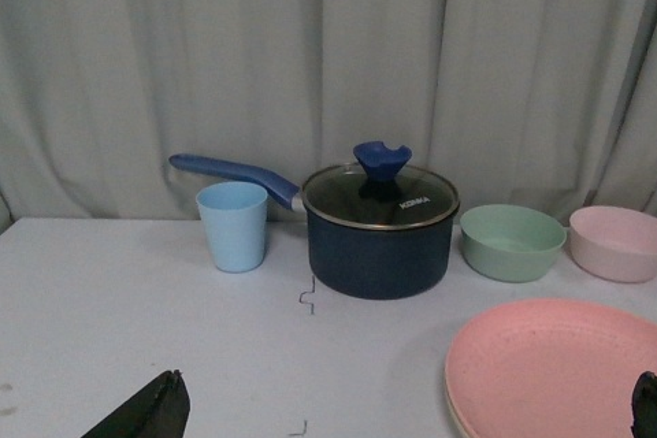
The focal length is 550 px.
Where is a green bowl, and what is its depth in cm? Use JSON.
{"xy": [508, 259], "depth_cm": 58.7}
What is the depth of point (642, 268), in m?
0.599
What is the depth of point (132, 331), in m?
0.525
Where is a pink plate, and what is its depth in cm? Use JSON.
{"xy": [542, 370], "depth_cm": 47.0}
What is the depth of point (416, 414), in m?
0.436
